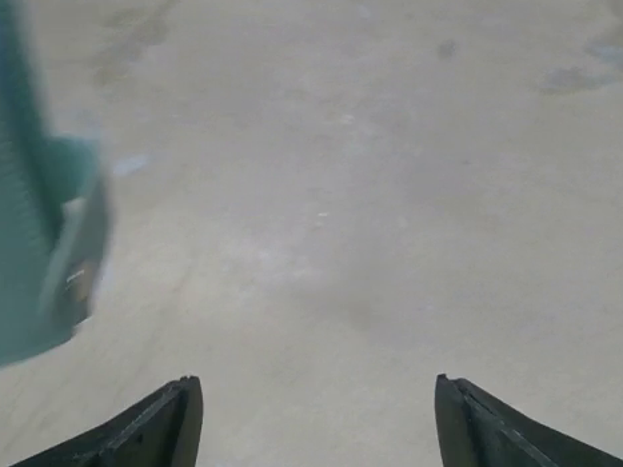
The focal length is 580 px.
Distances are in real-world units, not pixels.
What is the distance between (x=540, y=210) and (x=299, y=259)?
0.408 feet

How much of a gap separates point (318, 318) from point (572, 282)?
0.13 m

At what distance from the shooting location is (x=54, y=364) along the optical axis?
0.34 m

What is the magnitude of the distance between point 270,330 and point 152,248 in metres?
0.09

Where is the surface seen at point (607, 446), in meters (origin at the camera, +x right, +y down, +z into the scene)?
(0.134, 0.096, 0.252)

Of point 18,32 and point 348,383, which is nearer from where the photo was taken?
point 18,32

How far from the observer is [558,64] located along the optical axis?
293 mm

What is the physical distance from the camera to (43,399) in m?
0.34

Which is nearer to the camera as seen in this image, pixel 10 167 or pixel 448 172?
pixel 10 167

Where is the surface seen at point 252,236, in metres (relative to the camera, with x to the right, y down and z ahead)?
(-0.032, 0.002, 0.319)

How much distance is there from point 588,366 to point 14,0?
0.26 metres

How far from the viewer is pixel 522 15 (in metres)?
0.30

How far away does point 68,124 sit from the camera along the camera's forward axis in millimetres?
367

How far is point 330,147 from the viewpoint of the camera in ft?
1.04

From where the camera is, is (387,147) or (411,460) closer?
(411,460)

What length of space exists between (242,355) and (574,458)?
9.26 inches

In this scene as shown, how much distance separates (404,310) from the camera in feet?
0.95

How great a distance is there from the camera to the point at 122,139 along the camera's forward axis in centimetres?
35.5

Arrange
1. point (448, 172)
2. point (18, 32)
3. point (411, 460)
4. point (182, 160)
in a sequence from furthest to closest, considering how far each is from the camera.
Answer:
point (182, 160)
point (448, 172)
point (411, 460)
point (18, 32)

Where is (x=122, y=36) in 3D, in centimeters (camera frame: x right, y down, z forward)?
(-11.8, -12.2, 37.0)

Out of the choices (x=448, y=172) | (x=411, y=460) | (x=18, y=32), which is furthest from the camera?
(x=448, y=172)

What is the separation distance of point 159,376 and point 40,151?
20.6 centimetres

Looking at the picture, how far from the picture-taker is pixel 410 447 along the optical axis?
0.901 feet
